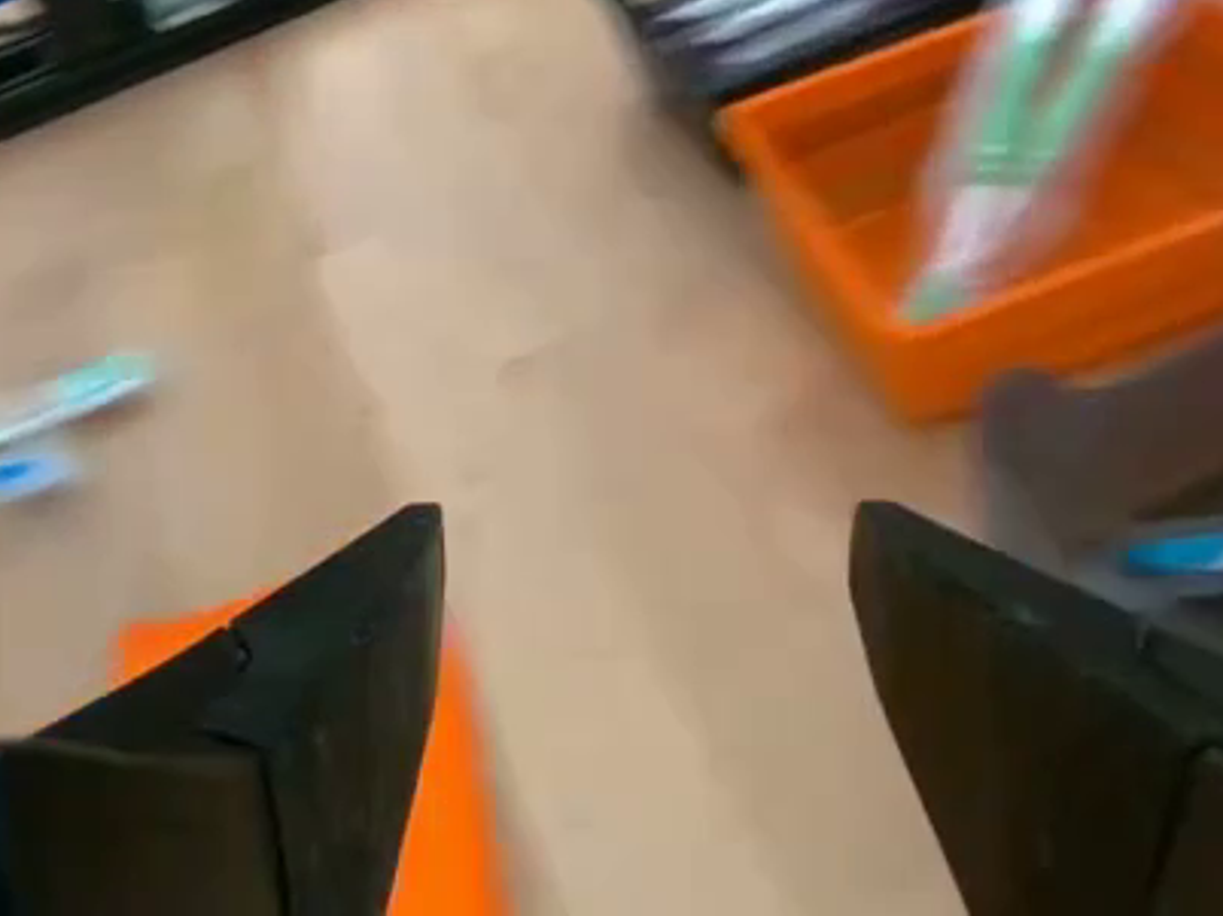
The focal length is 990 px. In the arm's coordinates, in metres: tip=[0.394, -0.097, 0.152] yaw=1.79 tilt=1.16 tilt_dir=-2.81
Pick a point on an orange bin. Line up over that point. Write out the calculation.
Orange bin: at (1215, 150)
Where the gripper would land: below the picture
Error right in the picture ≈ 0.173 m
Error up in the picture ≈ 0.201 m
Picture right, in the arm's axes = (cos(yaw), sin(yaw)) = (cos(1.79), sin(1.79)) = (-0.217, 0.976)
Picture up, in the arm's axes = (-sin(yaw), cos(yaw)) = (-0.976, -0.217)
Move = error right × picture right + error up × picture up = 0.173 × (-0.217, 0.976) + 0.201 × (-0.976, -0.217) = (-0.234, 0.125) m
Target = tip + move = (0.394, -0.097) + (-0.234, 0.125) = (0.160, 0.028) m
Length of the move = √((-0.234)² + 0.125²) = 0.265 m
Lined up before moving (within 0.02 m)? 0.265 ≥ 0.02, so no
